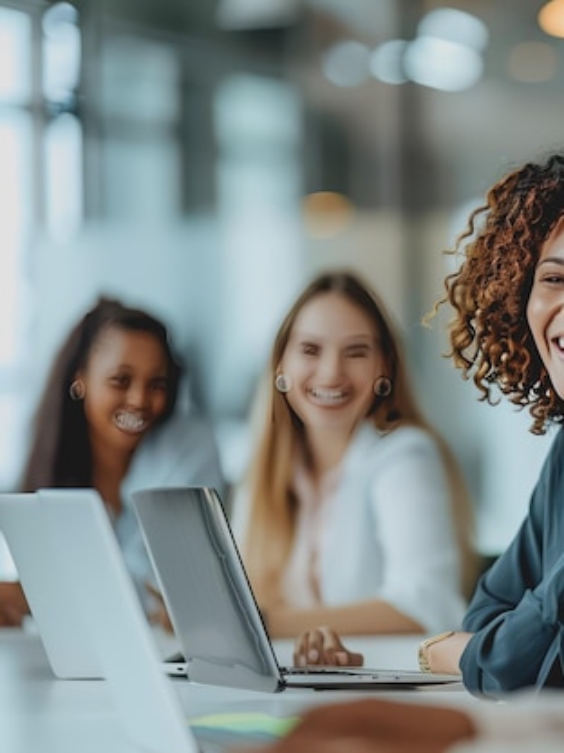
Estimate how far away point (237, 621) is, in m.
2.619
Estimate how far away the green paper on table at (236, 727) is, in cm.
249.6
